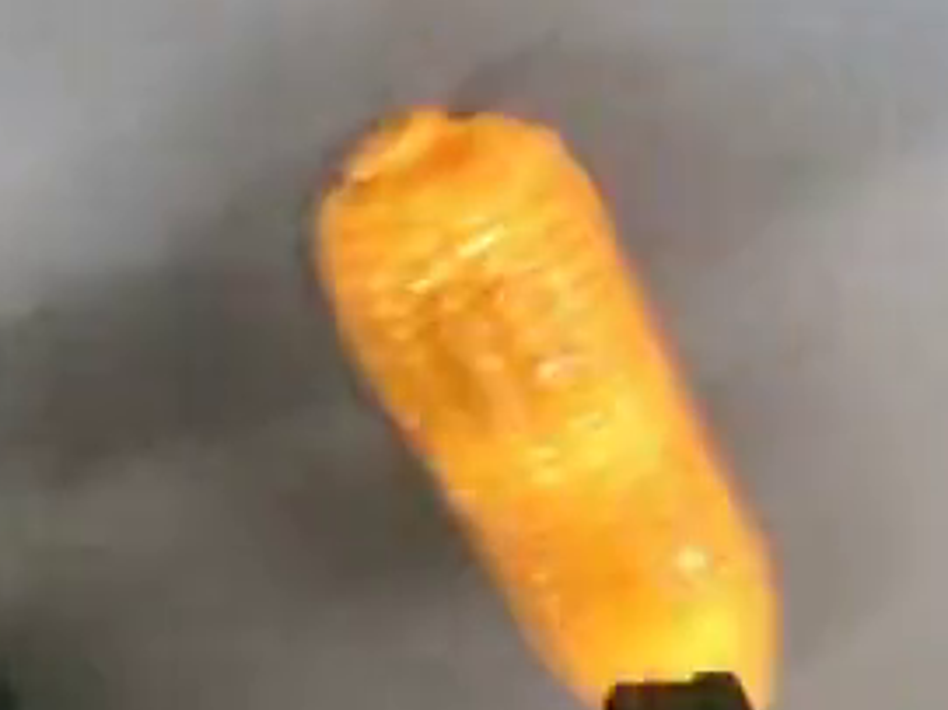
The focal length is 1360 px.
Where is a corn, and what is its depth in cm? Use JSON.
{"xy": [487, 302], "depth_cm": 20.5}
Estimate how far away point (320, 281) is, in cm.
24.9
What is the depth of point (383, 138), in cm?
21.7
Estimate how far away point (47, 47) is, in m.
0.24
